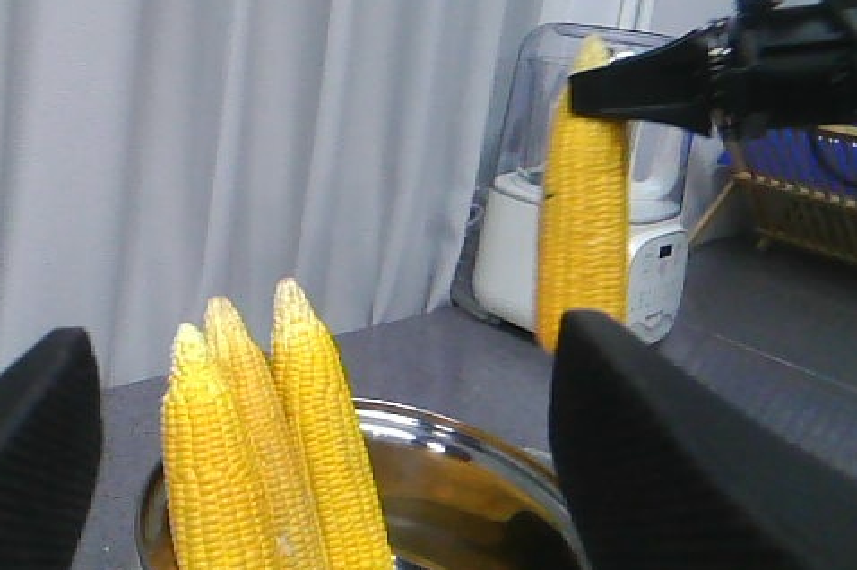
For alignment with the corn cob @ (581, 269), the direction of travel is right.
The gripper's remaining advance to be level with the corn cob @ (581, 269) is 30.0 cm.
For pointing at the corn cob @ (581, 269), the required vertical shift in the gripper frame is down.
